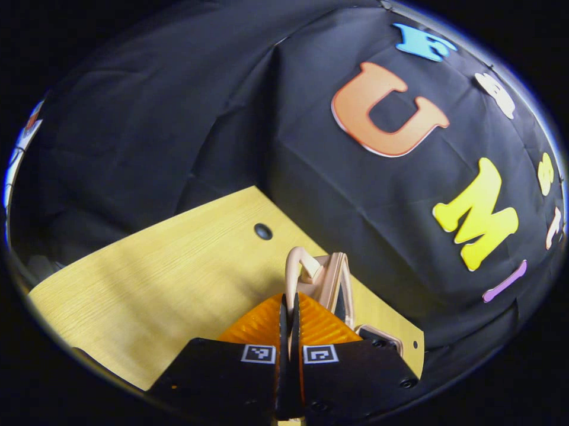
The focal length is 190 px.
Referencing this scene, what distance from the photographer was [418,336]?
50.6cm

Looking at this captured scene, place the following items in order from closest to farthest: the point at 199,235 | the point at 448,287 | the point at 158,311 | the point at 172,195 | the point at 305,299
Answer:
the point at 305,299
the point at 158,311
the point at 199,235
the point at 448,287
the point at 172,195

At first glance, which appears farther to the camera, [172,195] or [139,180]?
[172,195]

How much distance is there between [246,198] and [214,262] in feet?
0.85

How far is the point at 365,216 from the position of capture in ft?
1.64

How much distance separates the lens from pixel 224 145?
0.59 metres

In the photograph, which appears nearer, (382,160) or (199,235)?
(199,235)

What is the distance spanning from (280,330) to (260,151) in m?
0.57

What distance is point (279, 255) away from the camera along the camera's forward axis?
1.462ft

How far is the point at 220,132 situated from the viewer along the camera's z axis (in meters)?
0.56

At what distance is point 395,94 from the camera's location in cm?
36.1

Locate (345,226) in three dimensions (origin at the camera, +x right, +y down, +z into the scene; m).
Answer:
(0.178, 0.044, 0.535)

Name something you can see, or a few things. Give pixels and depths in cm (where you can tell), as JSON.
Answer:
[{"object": "wooden table", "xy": [153, 284], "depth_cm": 21.4}, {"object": "lid", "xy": [339, 281]}]

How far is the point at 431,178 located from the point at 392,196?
0.14m

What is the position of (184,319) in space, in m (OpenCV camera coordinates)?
(-0.148, 0.172, 0.205)

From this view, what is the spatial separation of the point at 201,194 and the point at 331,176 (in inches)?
20.07

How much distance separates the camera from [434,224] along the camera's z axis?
1.381 ft

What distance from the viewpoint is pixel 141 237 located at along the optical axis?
25.1 cm
